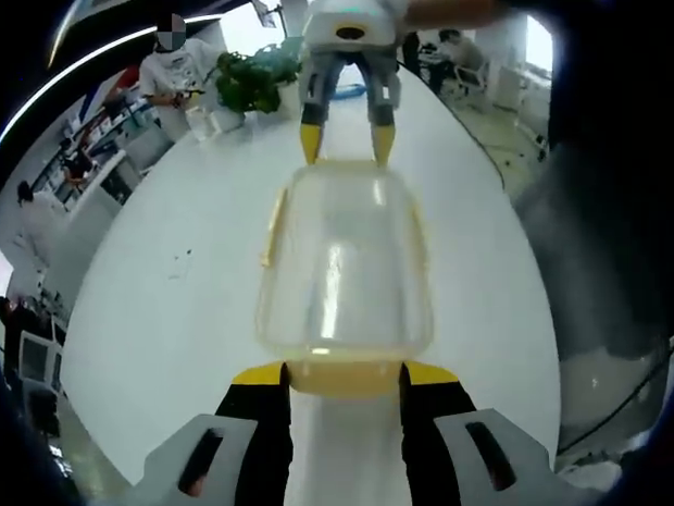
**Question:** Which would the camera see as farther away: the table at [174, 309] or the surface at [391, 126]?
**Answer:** table at [174, 309]

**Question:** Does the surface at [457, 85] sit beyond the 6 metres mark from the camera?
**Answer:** No.

